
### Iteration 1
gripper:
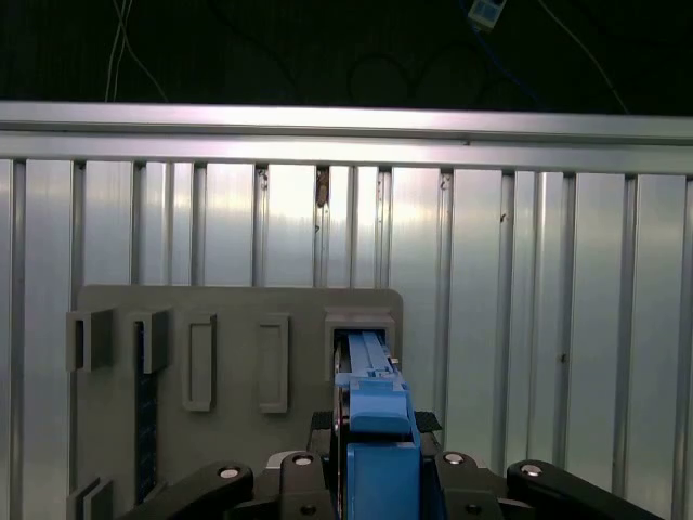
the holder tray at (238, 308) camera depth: 27.2 cm
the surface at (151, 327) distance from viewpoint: 25.1 cm

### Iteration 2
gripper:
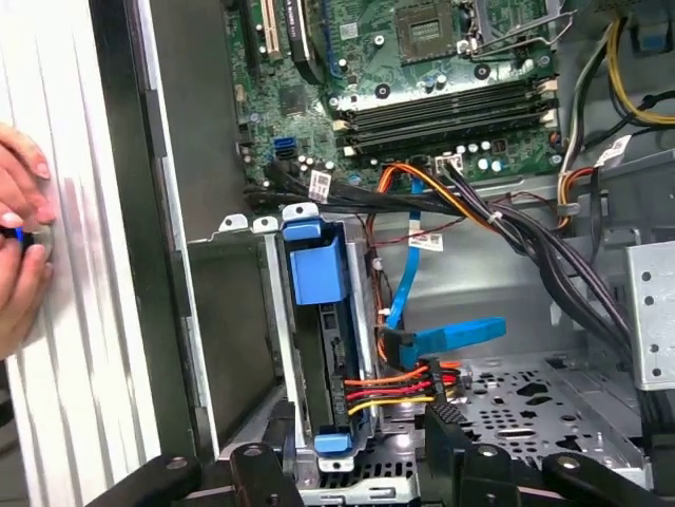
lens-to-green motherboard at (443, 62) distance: 32.0 cm
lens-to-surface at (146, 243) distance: 19.6 cm

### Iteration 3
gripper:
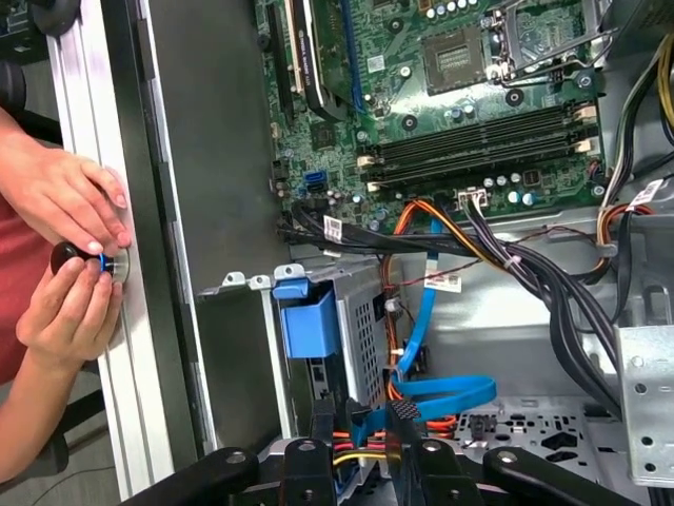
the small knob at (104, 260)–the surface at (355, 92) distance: 32.3 cm
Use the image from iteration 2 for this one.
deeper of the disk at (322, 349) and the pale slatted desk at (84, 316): the pale slatted desk
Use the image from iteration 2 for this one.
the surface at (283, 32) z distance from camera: 33.4 cm
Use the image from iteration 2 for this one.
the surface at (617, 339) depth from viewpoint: 20.5 cm
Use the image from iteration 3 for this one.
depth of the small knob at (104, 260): 45.2 cm
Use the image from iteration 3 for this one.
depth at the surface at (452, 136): 30.6 cm
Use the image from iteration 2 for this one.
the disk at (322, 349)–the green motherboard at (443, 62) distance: 24.2 cm
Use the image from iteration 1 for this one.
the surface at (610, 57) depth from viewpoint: 109.2 cm
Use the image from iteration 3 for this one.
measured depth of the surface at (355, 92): 32.4 cm
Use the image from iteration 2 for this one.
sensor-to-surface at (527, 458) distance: 21.0 cm
